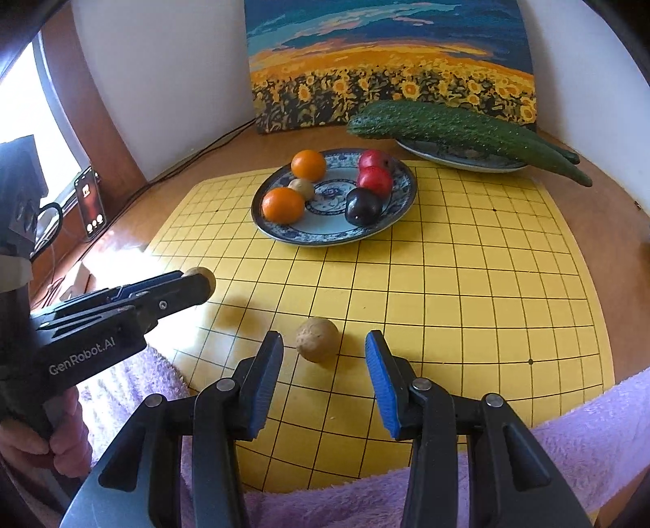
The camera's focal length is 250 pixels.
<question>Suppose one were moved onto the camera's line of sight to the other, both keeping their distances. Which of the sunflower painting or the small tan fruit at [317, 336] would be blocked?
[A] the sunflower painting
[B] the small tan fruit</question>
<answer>A</answer>
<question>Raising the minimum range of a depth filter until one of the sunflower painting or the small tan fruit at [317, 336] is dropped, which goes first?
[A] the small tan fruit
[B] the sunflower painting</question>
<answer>A</answer>
